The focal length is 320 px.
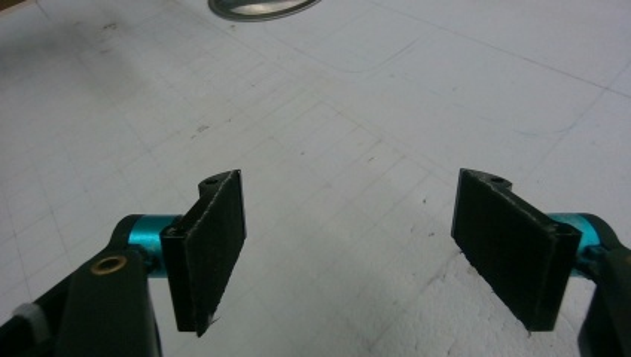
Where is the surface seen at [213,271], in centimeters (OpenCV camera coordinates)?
(-2.5, 2.3, 8.0)

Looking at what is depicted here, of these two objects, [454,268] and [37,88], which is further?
[37,88]

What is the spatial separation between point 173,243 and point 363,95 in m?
0.200

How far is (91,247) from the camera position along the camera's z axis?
19.3 cm

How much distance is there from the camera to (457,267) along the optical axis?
0.157m

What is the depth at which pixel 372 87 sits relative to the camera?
0.244 meters

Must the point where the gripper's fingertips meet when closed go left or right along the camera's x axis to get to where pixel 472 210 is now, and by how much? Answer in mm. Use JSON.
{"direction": "right", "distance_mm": 37}

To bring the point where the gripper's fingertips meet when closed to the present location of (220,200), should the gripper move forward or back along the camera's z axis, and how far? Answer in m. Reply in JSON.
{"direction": "back", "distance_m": 0.025}

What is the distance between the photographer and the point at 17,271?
0.190 m

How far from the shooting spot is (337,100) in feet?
0.790

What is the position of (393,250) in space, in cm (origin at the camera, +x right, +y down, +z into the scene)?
(4.0, 3.7, 16.6)

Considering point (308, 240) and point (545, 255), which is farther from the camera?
point (308, 240)

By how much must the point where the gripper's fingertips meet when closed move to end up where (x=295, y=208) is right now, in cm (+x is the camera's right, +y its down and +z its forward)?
(-2.0, 1.2, 7.7)

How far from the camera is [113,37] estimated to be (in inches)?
13.85

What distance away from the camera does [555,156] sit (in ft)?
0.610

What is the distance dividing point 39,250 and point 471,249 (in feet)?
0.785

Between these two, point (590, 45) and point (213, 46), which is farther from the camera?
point (213, 46)

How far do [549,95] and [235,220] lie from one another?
225 millimetres

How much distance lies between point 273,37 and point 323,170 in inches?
6.73

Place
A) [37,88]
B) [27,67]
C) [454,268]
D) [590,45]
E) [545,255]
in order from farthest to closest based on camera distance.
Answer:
1. [27,67]
2. [37,88]
3. [590,45]
4. [454,268]
5. [545,255]

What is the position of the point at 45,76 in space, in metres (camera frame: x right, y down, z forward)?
(-0.271, -0.102, 0.323)

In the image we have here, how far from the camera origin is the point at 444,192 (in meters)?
0.183

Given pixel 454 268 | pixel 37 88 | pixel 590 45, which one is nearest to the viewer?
pixel 454 268

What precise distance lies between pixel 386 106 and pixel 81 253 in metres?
0.217

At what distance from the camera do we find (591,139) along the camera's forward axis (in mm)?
190

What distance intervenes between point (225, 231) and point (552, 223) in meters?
0.078

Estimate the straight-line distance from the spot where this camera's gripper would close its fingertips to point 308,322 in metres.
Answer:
0.073
